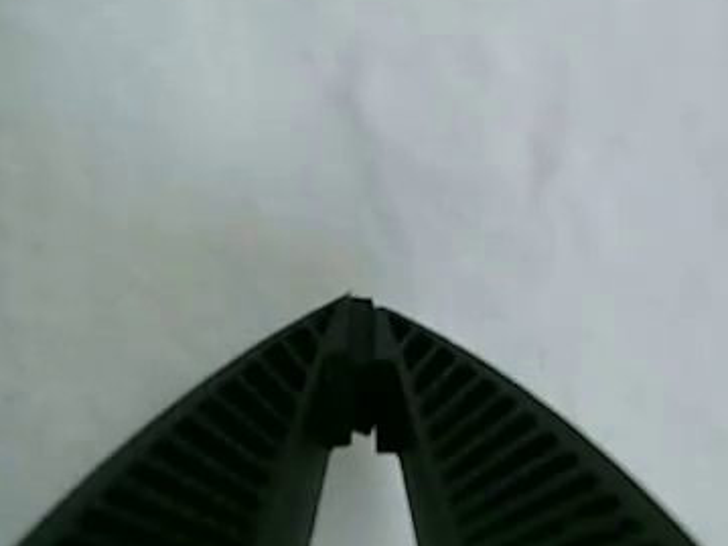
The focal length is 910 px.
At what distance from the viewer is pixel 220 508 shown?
0.309 feet

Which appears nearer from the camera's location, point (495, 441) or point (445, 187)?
point (495, 441)

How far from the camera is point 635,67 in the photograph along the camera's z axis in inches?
5.03

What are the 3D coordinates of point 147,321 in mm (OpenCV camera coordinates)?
(-33, 7, 143)

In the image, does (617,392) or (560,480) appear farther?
(617,392)

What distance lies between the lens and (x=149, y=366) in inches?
5.67

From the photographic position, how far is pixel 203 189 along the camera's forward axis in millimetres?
140

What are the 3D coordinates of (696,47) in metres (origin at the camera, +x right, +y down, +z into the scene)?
(0.047, -0.032, 0.126)

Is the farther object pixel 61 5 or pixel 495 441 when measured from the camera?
pixel 61 5

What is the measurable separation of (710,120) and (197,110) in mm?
76

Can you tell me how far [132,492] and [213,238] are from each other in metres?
0.05

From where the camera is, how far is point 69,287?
14.5cm

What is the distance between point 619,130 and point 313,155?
4.5 cm

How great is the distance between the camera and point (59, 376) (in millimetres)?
147

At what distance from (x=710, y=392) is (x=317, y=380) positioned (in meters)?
0.06

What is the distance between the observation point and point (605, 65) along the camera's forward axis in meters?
0.13

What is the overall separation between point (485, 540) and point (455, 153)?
0.205 feet

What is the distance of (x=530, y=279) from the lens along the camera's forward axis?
0.438ft

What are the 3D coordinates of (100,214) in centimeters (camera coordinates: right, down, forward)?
(-4.0, -0.9, 14.3)

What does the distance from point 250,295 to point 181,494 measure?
0.05 m

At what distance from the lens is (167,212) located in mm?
141
